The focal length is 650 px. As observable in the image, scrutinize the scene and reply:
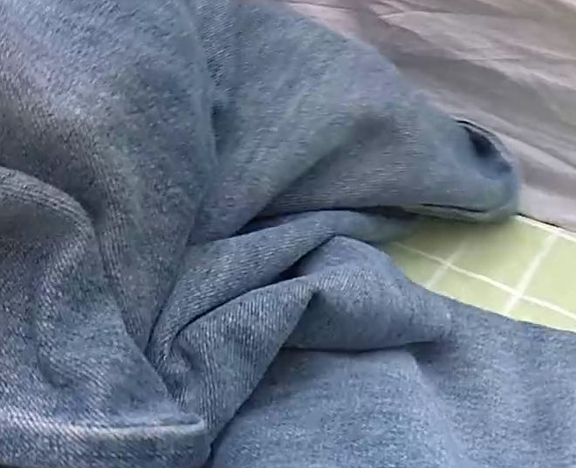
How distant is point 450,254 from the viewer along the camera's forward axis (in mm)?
319

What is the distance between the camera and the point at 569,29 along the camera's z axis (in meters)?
0.30

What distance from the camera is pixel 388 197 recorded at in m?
0.29

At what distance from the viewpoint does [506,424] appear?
0.627 feet

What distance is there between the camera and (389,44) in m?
0.38

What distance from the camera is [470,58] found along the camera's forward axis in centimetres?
34.8

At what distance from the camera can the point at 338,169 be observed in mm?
276

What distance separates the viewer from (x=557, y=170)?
34.8 cm

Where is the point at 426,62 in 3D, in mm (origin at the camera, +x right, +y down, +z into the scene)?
(75, -103, 368)

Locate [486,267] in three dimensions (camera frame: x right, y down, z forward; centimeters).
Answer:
(9.7, 1.5, 30.9)

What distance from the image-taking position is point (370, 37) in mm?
384

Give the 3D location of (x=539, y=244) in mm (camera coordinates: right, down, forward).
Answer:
(129, 2, 320)
